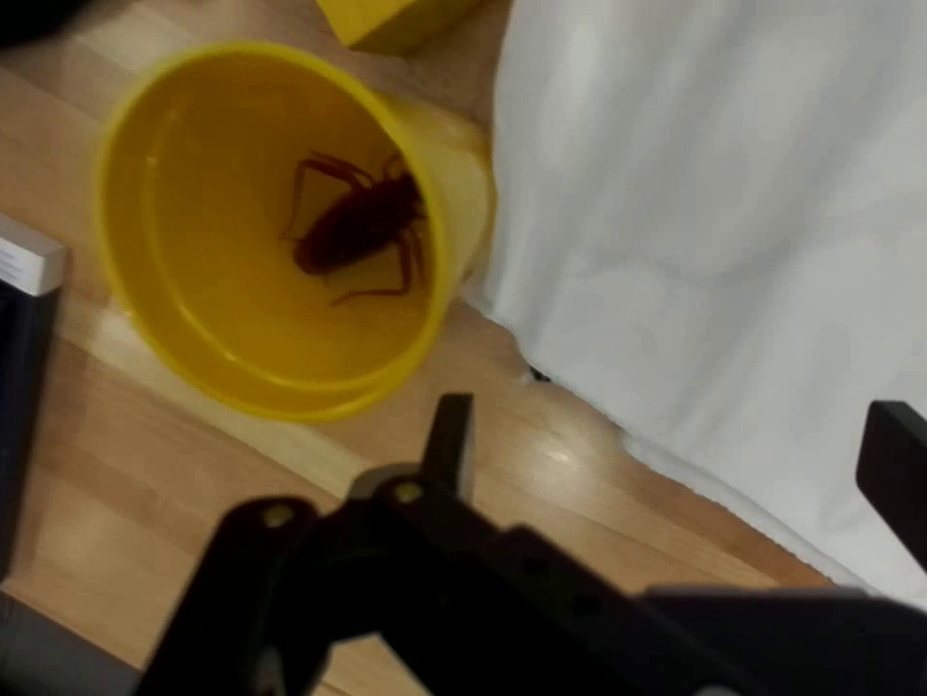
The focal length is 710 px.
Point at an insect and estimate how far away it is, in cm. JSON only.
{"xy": [356, 229], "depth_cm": 24.8}
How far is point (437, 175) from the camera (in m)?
0.162
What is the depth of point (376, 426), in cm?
32.3
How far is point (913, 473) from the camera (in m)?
0.139
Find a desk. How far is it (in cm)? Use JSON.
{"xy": [550, 484], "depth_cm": 31.6}
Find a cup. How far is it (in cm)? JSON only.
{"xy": [242, 304], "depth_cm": 20.8}
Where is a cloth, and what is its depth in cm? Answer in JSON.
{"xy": [793, 242], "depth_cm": 25.8}
